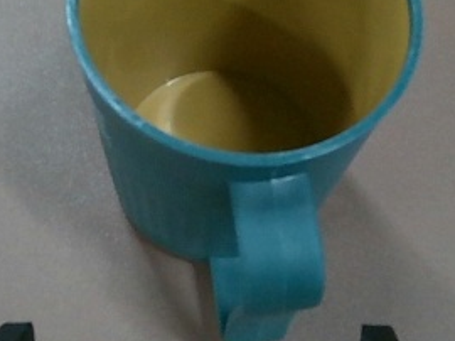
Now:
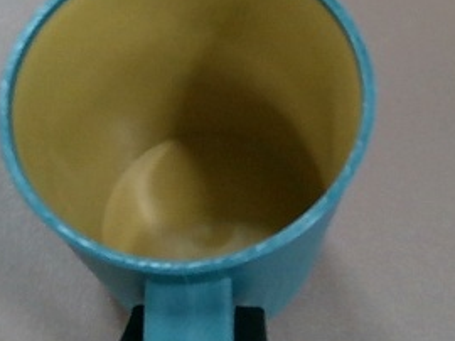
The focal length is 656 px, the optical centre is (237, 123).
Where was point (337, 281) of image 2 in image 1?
[370, 195]
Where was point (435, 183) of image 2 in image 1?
out of view
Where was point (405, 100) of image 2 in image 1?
[435, 28]
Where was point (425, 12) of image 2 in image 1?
out of view
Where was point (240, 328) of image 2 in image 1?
on the gripper
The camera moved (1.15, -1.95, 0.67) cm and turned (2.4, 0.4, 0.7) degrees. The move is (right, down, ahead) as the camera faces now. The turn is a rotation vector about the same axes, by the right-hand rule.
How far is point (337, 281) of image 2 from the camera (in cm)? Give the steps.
Match in image 1: (370, 195)
Lens distortion: small
With the camera's turn undone = (370, 195) rotated by (-2.4, -0.4, -0.7) degrees = (367, 221)
Shift in y = 221 − 281 = -60 px
Pixels from centre = 221 − 123 = 98 px
Depth = (focal length × move down − pixels from centre × move ahead) / shift = (656 × (-1.95) − 98 × 0.67) / (-60) = (-1279.2 − 65.66) / (-60) = -1344.86 / (-60) = 22.4 cm
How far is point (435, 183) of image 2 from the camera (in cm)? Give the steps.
Match in image 1: out of view, so can't triangulate
Estimated depth ≈ 24.9 cm
